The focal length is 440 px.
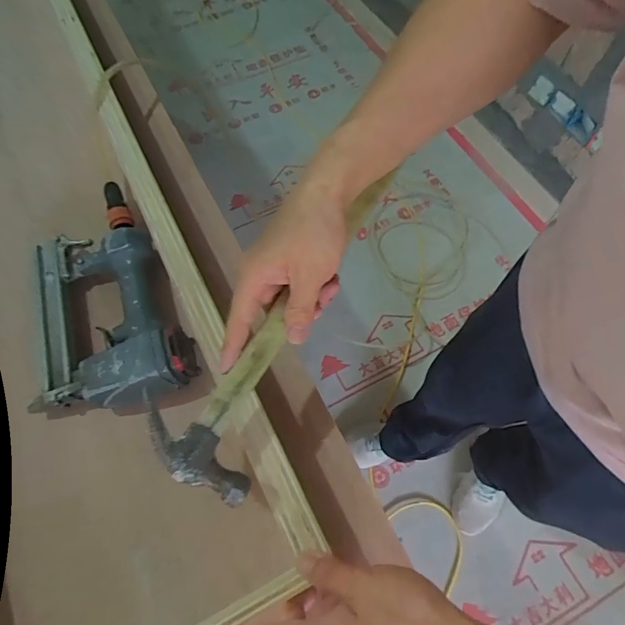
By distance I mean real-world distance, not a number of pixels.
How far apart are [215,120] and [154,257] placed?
1.252 metres

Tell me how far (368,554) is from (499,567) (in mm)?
835

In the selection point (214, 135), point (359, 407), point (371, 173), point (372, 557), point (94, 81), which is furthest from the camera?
point (214, 135)

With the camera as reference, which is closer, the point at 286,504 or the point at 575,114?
the point at 286,504

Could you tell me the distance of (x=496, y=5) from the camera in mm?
308

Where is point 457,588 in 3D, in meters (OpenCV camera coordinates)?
(0.338, 0.641, 1.026)

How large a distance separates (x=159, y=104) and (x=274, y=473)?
556 mm

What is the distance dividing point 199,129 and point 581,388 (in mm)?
1512

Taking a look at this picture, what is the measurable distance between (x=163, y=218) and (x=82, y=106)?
23.8 cm

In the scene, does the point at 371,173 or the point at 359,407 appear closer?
the point at 371,173

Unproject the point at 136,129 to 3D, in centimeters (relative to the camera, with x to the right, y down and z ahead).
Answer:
(-23.8, -24.7, 59.7)

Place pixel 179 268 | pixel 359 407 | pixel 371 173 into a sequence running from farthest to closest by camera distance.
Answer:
pixel 359 407, pixel 179 268, pixel 371 173

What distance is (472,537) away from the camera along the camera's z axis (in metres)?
1.057

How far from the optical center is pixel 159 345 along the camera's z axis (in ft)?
1.420

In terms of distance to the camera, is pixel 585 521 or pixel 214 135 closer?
pixel 585 521

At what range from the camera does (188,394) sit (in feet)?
1.548

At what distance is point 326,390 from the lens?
49.04 inches

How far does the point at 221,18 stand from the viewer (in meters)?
1.796

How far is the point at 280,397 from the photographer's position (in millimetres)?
467

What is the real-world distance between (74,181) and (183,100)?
1.145 metres

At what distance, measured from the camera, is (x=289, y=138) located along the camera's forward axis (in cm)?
163.7

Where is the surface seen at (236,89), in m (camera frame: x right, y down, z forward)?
(-0.284, -0.831, 1.647)

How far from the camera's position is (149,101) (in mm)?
651
